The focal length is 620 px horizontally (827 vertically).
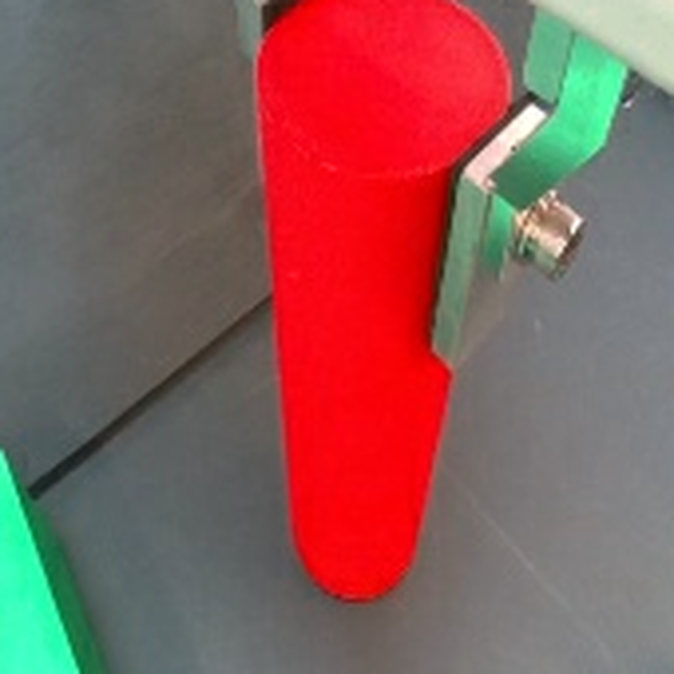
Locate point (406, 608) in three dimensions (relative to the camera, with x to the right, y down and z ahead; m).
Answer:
(0.026, 0.076, 0.229)

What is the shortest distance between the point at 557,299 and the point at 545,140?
8.18 inches

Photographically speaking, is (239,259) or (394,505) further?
(239,259)

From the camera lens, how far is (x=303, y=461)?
0.589ft

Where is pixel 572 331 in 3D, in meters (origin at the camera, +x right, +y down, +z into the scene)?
(0.111, -0.002, 0.293)

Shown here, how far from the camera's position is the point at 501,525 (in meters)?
0.24

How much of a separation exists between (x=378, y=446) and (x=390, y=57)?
0.231ft

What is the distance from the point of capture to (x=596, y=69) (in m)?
0.10

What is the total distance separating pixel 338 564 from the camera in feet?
0.68

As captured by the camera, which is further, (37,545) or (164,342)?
(164,342)

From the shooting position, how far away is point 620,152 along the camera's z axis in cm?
35.9

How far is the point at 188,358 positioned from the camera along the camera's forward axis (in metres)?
0.28

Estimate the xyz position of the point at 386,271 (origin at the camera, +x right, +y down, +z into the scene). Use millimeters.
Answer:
(10, -10, 122)

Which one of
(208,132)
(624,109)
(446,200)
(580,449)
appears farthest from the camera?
(624,109)

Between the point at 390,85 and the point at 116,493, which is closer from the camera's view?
the point at 390,85

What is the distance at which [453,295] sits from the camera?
0.406 feet

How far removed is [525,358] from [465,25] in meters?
0.17

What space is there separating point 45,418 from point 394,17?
0.19m

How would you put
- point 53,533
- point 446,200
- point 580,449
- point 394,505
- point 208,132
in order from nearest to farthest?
point 446,200 < point 394,505 < point 53,533 < point 580,449 < point 208,132

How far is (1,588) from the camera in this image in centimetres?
18.4

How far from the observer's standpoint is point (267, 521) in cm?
24.8

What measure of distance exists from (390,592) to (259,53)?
16.0 cm

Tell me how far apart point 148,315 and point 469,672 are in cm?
17.1
